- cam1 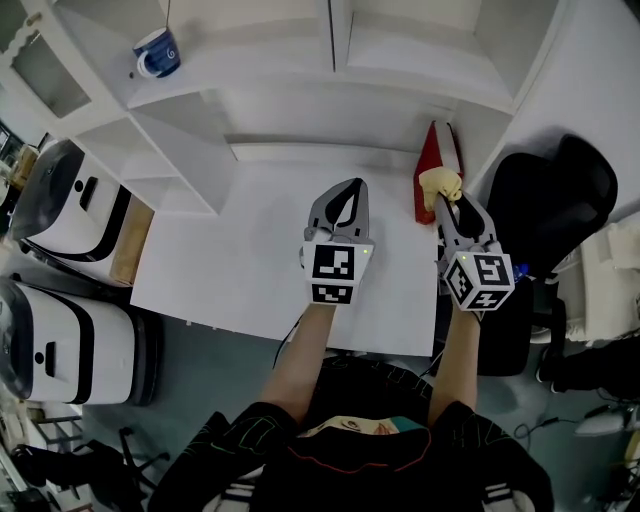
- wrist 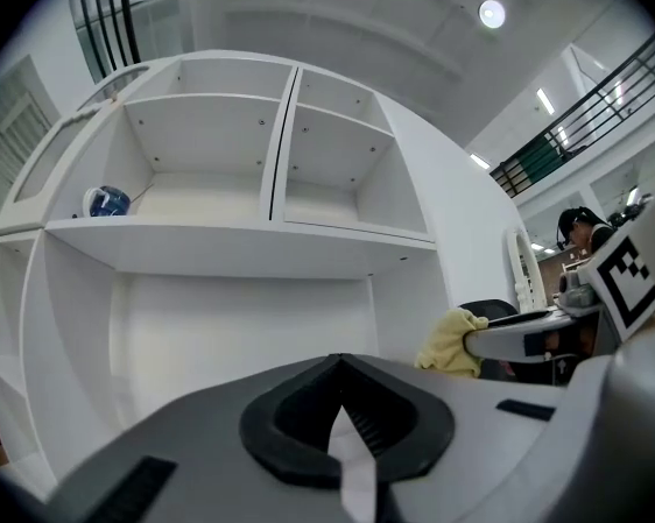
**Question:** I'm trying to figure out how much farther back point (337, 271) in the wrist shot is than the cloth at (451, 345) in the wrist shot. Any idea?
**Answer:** 26.6 cm

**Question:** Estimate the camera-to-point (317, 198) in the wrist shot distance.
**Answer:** 54.0 cm

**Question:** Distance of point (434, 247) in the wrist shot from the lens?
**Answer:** 29.0 cm

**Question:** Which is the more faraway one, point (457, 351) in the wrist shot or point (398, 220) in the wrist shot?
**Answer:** point (398, 220) in the wrist shot

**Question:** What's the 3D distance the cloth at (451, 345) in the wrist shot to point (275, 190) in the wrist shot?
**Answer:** 27.6 cm

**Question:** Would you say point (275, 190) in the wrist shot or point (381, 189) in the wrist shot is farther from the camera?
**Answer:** point (381, 189) in the wrist shot

